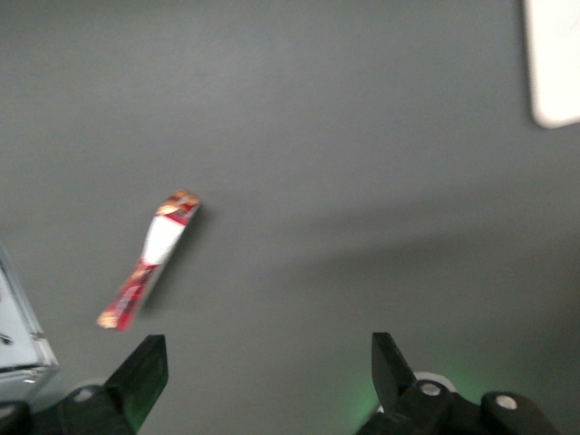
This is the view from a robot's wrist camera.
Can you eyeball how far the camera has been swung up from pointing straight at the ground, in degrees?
15°.
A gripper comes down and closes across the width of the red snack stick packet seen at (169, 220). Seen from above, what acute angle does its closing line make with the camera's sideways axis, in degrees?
29°.
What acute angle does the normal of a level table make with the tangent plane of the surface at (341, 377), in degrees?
90°.
